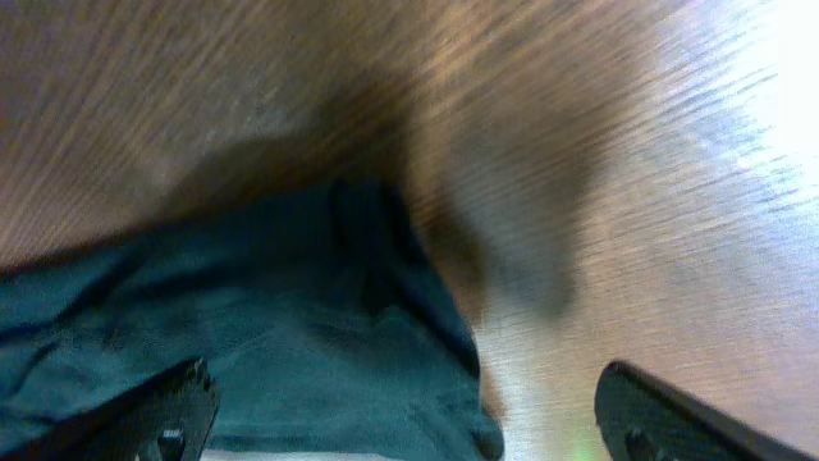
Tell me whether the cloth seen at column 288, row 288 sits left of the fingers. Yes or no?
yes
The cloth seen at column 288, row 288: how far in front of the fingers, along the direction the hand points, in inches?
1.2 in
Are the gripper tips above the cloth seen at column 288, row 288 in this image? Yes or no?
no
